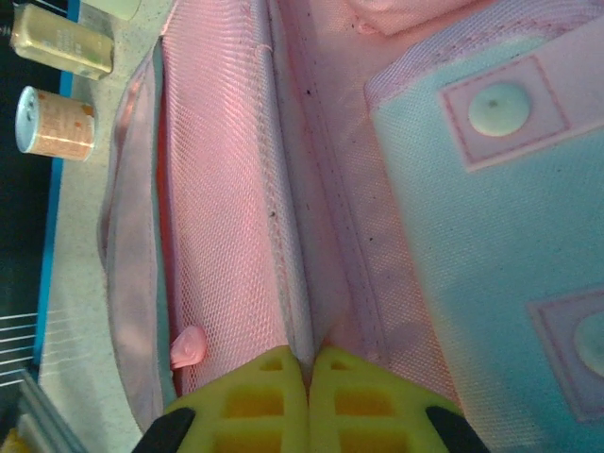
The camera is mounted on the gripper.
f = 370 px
estimated 3D distance, the point at (x=288, y=182) to the point at (x=131, y=360): 4.8 in
depth reading for the point at (x=131, y=360): 6.6 in
camera range to the point at (x=200, y=336): 5.3 in
range delta the point at (x=27, y=121) minus the point at (x=328, y=295): 12.2 in
the point at (x=210, y=404) distance to camera: 2.5 in
the point at (x=252, y=391) depth (from camera): 2.8 in
depth of the point at (x=288, y=182): 4.0 in
